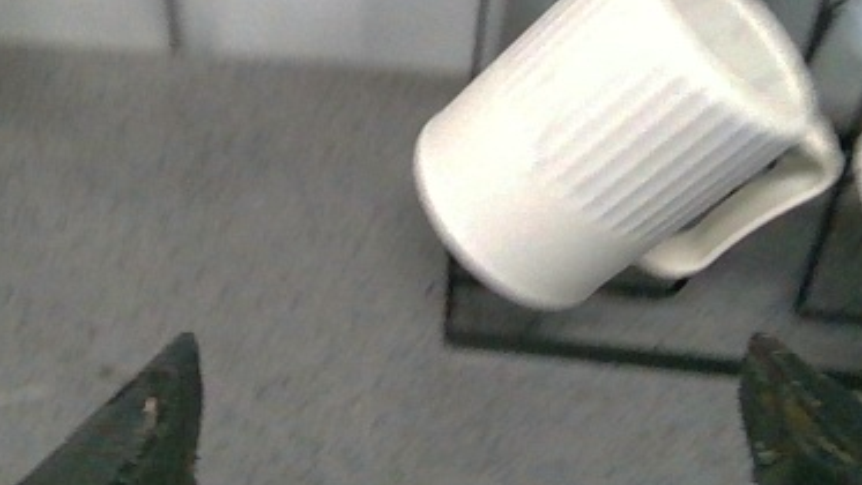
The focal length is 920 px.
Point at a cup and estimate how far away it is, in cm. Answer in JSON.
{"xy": [648, 123], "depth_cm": 24.3}
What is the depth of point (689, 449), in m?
0.327
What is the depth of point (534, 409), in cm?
33.7
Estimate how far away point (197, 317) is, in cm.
36.2
